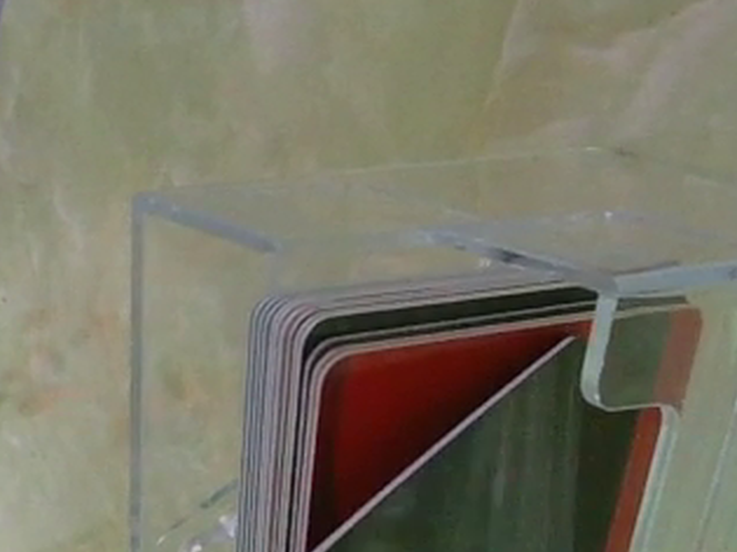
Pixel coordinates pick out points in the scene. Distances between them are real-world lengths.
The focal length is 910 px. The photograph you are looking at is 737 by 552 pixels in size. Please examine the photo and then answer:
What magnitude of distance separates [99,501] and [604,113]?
24.2 centimetres

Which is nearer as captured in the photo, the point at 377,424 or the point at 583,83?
the point at 377,424

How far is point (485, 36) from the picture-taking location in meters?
0.18

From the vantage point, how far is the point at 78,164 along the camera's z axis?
30.0cm

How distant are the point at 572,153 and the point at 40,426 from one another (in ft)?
0.85

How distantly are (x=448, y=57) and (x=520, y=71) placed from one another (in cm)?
1.8

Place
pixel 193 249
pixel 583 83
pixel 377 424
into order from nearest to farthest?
pixel 377 424
pixel 583 83
pixel 193 249

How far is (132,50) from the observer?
0.882ft

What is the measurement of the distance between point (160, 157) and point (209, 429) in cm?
8.1

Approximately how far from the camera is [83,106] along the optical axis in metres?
0.29

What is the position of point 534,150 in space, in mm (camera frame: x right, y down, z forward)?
(32, -23, 180)

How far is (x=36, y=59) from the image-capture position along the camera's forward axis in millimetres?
309

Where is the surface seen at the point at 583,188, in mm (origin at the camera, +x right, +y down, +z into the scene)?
(40, -16, 174)

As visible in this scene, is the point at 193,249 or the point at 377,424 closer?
the point at 377,424

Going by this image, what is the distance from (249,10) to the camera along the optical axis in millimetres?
230

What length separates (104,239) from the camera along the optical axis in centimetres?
29.7

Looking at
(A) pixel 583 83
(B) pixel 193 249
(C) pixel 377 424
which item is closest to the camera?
(C) pixel 377 424

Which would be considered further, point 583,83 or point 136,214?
point 136,214

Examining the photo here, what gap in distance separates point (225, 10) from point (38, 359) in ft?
0.57

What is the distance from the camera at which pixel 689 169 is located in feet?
0.52

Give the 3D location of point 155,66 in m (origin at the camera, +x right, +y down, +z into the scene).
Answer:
(-0.060, -0.058, 0.262)

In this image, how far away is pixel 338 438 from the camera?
0.317 ft
